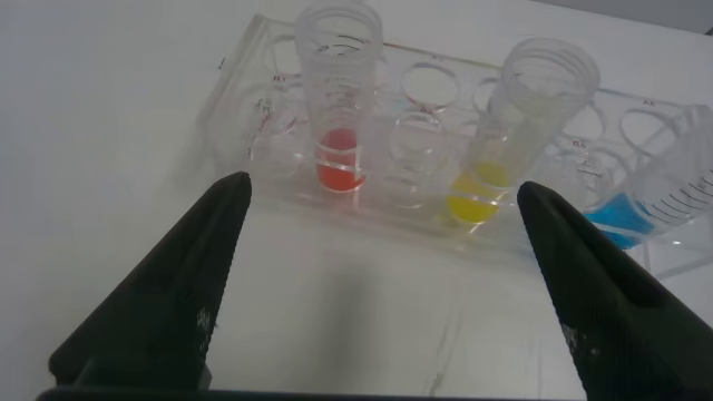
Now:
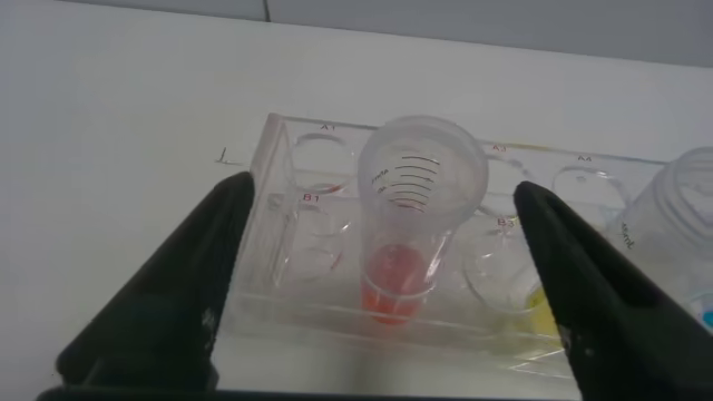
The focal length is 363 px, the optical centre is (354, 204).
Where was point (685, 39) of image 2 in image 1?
out of view
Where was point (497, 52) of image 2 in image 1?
out of view
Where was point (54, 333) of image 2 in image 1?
[76, 186]
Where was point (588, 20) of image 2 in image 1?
out of view
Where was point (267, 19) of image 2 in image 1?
out of view
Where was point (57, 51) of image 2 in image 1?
out of view
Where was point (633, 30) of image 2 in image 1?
out of view
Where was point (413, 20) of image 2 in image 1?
out of view
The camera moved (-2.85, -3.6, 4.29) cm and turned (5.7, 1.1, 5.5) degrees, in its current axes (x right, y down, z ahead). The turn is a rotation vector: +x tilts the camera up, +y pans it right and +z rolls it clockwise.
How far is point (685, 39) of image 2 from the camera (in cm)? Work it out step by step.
Match in image 1: out of view, so can't triangulate
Estimated depth ≈ 27.9 cm
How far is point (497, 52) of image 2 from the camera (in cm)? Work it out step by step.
Match in image 1: out of view, so can't triangulate
Estimated depth ≈ 29.7 cm
